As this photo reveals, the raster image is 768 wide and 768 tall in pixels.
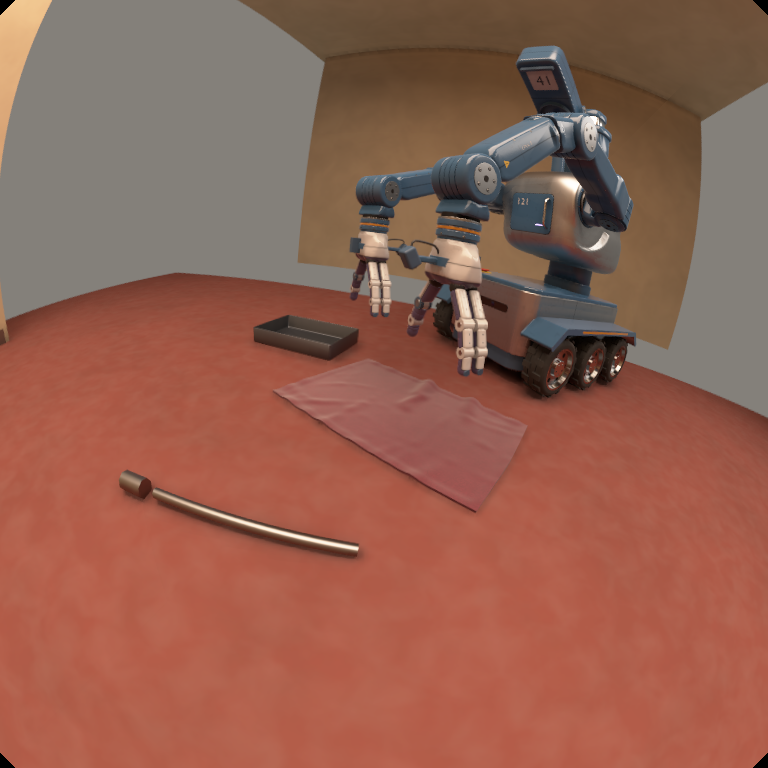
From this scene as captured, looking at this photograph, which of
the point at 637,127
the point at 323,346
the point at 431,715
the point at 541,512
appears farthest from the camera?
the point at 637,127

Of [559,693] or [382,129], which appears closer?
[559,693]

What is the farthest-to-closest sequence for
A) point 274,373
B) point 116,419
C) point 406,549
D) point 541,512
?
point 274,373, point 116,419, point 541,512, point 406,549

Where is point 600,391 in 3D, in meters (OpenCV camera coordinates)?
(0.700, 0.024, 0.876)

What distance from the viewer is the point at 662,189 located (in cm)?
161.0

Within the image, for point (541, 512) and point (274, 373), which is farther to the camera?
point (274, 373)

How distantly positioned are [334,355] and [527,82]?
98.7 centimetres

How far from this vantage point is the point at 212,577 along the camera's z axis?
0.26 metres

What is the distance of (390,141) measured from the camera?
2280 millimetres

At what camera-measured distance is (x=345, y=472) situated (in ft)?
1.47

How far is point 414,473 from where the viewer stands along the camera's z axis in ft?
1.49

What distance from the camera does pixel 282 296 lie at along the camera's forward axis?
1.47 meters

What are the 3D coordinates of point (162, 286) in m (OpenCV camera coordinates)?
(-1.359, -0.598, 1.581)

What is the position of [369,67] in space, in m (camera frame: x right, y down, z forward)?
(-0.138, -3.006, 1.986)

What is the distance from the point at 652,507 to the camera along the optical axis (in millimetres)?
405

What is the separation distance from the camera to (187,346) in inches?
31.12

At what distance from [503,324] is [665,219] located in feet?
8.44

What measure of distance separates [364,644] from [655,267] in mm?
3118

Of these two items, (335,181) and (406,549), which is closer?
(406,549)

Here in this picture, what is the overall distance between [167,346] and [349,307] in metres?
0.80

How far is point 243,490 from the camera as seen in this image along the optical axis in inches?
15.06

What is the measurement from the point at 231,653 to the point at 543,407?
76.8 cm

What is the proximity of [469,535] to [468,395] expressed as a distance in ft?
1.34
